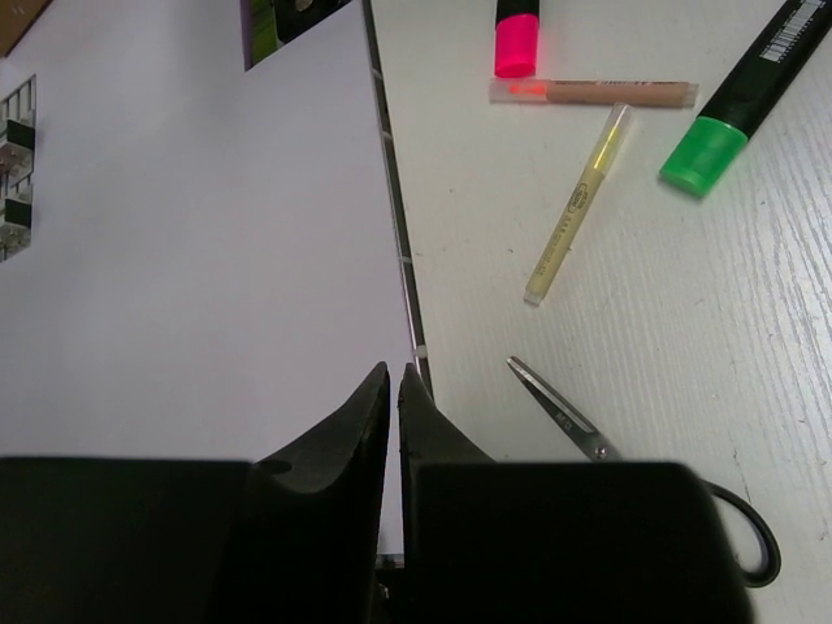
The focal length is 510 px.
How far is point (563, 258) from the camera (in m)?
0.289
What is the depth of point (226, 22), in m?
0.475
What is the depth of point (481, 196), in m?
0.323
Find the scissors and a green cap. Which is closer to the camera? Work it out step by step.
Scissors: at (581, 432), depth: about 27.4 cm
Green cap: at (711, 143), depth: about 24.7 cm
Comparison: 24.7 < 27.4
Closer to the camera: green cap
